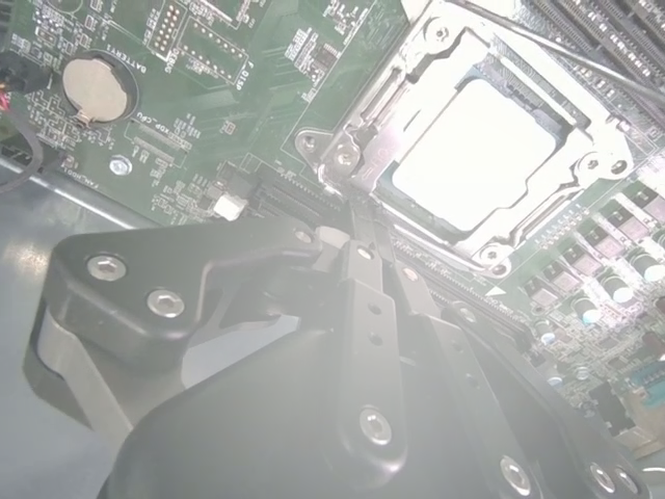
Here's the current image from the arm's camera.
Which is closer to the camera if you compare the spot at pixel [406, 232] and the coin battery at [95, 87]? coin battery at [95, 87]
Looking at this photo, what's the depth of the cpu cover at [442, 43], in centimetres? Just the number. 11.9
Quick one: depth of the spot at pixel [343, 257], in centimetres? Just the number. 11.6
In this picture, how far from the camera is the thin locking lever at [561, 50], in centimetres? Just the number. 12.2
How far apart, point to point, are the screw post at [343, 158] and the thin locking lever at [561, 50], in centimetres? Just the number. 7.3
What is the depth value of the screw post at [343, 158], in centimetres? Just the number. 14.1
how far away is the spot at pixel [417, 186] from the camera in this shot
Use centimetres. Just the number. 14.3
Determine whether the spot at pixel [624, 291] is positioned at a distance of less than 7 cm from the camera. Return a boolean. false
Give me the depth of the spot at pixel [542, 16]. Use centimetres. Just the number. 11.7
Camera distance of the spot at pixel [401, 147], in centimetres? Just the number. 13.5
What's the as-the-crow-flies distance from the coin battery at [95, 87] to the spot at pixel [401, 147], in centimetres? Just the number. 10.0
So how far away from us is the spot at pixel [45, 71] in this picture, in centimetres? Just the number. 13.1
